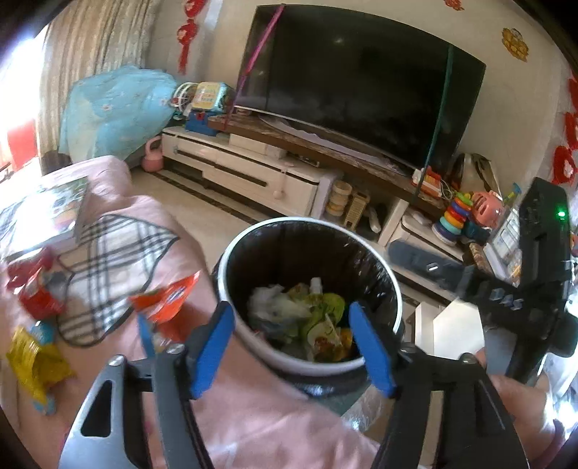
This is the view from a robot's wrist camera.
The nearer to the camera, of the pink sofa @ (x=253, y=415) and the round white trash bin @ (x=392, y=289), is the pink sofa.
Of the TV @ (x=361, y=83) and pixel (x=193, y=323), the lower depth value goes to pixel (x=193, y=323).
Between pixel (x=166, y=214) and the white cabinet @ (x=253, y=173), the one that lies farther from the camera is the white cabinet @ (x=253, y=173).
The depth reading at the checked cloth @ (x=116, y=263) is 0.199 m.
